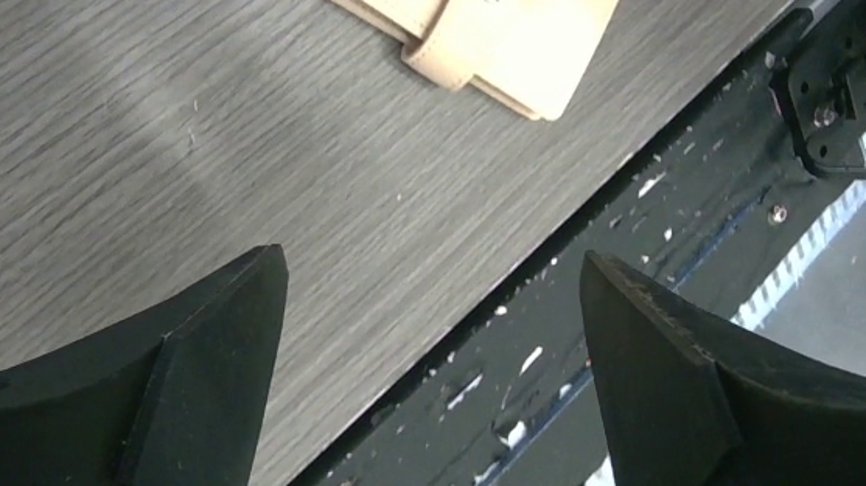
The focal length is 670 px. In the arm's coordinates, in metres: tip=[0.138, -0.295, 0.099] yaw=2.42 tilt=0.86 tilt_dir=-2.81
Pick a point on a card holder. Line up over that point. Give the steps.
Card holder: pixel (495, 3)
Where the gripper would land: (303, 206)
Error right in the image ≈ 0.058 m
Error up in the image ≈ 0.066 m
Image right, in the arm's axes = (cos(yaw), sin(yaw)) = (cos(2.42), sin(2.42)) = (-0.751, 0.661)
Image up, in the arm's axes = (-sin(yaw), cos(yaw)) = (-0.661, -0.751)
Move = error right × image right + error up × image up = 0.058 × (-0.751, 0.661) + 0.066 × (-0.661, -0.751) = (-0.087, -0.011) m
Goal = tip + move = (0.138, -0.295) + (-0.087, -0.011) = (0.051, -0.306) m
Length of the move = √((-0.087)² + (-0.011)²) = 0.088 m
Lined up to begin with (within 0.02 m)? 0.088 ≥ 0.02, so no
